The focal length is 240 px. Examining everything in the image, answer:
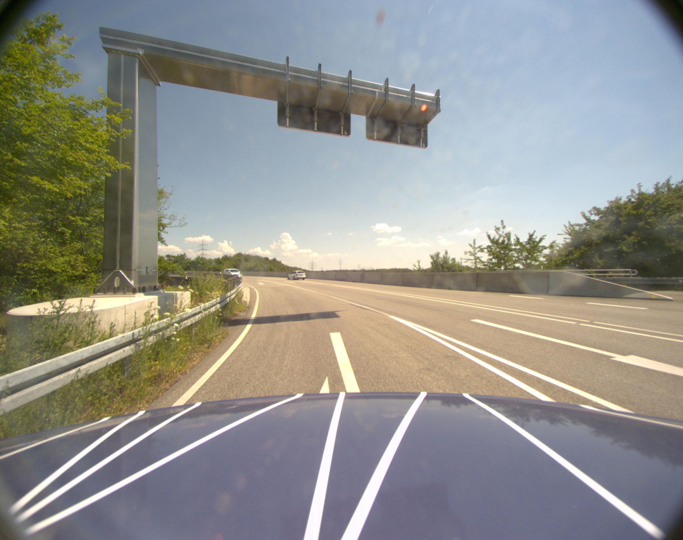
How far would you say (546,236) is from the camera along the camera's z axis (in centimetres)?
1787

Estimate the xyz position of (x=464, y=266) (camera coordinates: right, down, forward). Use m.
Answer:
(12.16, -0.61, 23.98)

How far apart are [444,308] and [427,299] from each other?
2.89 meters

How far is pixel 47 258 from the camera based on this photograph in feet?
26.3

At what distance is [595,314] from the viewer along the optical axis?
7606mm

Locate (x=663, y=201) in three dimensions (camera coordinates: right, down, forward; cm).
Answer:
(1791, -395, 1341)

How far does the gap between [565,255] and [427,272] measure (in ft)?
31.5

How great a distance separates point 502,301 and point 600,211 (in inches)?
558

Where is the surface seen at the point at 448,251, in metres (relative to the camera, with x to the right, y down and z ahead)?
(10.34, -2.06, 23.54)

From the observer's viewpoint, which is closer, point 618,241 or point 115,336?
point 115,336

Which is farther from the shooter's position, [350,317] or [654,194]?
[654,194]

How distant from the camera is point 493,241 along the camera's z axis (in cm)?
1748

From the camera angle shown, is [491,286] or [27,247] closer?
[27,247]

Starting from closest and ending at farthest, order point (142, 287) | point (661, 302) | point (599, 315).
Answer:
point (142, 287) < point (599, 315) < point (661, 302)

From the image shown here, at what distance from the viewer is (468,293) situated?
46.5 feet

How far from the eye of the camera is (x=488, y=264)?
2008 cm

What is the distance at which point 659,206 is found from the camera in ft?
44.4

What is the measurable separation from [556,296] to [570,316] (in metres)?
4.98

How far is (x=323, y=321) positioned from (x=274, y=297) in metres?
8.14

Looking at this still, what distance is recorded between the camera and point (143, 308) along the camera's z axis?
6004 millimetres

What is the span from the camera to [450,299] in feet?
39.4

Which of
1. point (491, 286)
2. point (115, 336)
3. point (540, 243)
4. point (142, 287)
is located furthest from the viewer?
point (540, 243)

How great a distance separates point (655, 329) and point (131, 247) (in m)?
13.1
